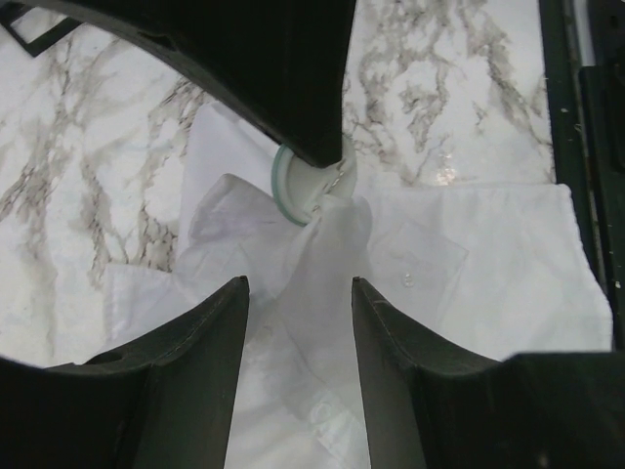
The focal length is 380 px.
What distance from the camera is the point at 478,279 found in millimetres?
298

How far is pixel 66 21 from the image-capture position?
403 mm

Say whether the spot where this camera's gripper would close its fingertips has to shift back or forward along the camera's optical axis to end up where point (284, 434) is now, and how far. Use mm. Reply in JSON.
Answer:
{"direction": "forward", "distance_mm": 117}

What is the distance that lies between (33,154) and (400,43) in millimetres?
373

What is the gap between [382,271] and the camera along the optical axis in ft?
0.988

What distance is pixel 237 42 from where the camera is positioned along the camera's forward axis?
0.104 metres

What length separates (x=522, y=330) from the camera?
0.929ft

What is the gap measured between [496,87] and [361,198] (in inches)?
6.97

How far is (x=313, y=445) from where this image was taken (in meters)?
0.268

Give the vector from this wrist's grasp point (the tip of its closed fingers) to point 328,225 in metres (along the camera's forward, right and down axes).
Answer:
(0.011, 0.012, -0.025)

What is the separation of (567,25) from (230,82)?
0.418 m

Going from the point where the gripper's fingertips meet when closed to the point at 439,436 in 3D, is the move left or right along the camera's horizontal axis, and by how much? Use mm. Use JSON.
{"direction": "right", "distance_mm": 24}

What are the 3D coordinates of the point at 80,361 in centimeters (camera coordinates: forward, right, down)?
(30.1, -18.7, 9.7)

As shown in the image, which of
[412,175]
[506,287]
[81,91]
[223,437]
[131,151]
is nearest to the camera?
[223,437]

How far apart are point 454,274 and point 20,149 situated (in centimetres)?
41.7

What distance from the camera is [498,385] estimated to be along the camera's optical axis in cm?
3.7

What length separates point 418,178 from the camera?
0.329 meters

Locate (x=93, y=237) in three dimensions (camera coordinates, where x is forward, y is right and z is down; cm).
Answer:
(33.3, -19.5, -0.1)

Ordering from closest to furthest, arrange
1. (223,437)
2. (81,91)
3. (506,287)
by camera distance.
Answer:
1. (223,437)
2. (506,287)
3. (81,91)

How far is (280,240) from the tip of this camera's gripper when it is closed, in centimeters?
2.5

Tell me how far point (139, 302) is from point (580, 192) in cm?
38.0

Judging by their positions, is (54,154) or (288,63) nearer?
(288,63)

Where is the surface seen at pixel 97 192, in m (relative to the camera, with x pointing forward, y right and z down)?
(0.346, -0.199, -0.042)

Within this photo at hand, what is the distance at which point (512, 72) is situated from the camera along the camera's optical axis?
35.6 centimetres

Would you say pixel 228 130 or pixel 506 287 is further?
pixel 228 130

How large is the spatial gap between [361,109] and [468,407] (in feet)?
1.116

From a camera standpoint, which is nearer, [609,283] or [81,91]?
[609,283]
